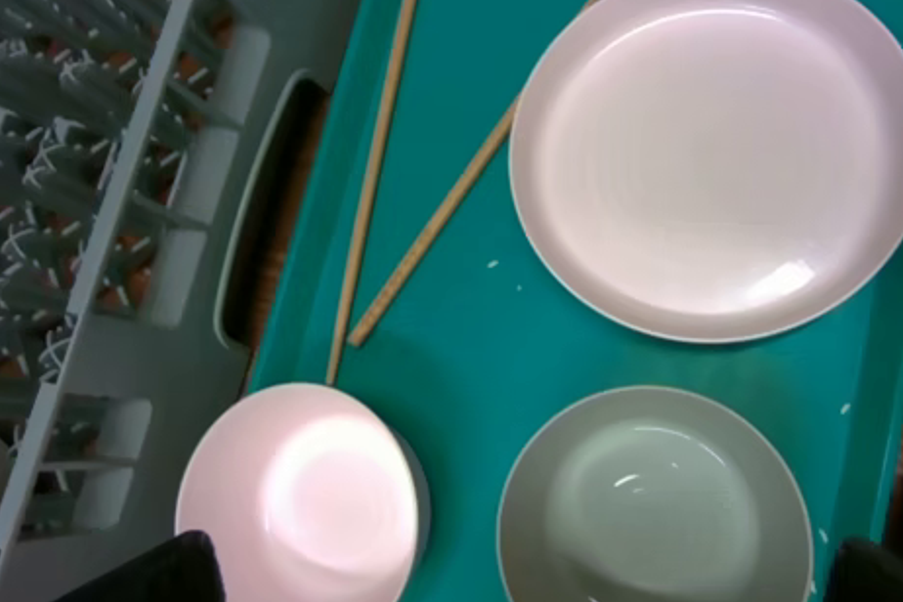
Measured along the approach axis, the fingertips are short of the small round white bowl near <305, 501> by 18 centimetres.
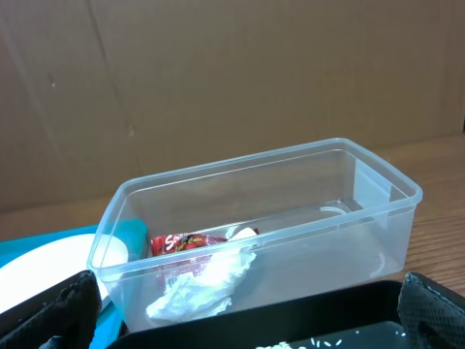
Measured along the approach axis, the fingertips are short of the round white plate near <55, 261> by 26 centimetres.
